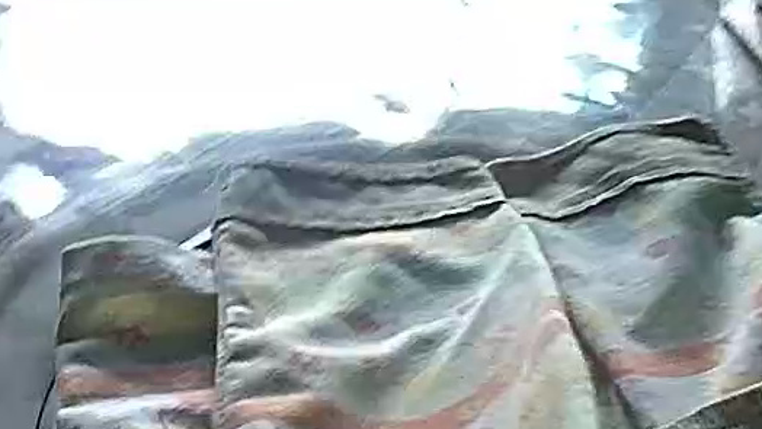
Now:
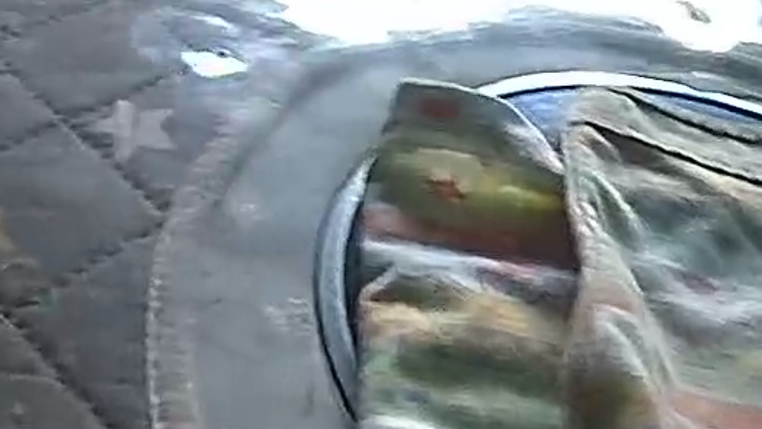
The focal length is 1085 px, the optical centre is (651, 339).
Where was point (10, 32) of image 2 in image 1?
out of view
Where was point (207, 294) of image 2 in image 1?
out of view
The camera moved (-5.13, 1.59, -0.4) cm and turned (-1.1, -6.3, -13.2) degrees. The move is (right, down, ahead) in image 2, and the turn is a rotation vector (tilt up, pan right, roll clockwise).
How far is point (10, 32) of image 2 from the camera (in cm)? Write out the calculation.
Same point in image 1: out of view, so can't triangulate
Estimated depth ≈ 29.6 cm
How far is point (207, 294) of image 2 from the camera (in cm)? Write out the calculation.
Same point in image 1: out of view, so can't triangulate
Estimated depth ≈ 24.9 cm
